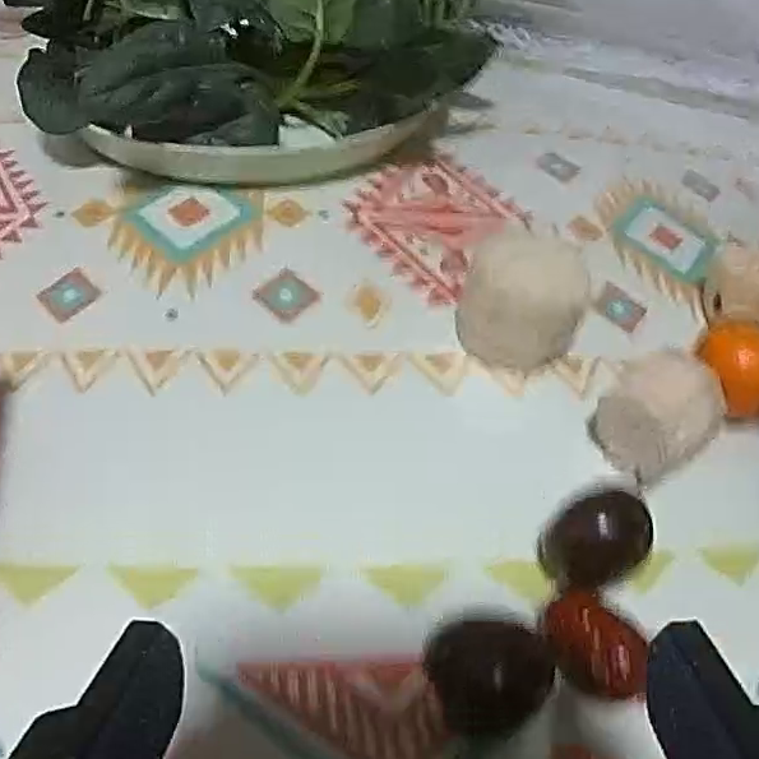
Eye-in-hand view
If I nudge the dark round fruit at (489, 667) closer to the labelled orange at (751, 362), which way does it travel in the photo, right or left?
right
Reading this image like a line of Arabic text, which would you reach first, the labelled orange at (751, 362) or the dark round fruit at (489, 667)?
the labelled orange
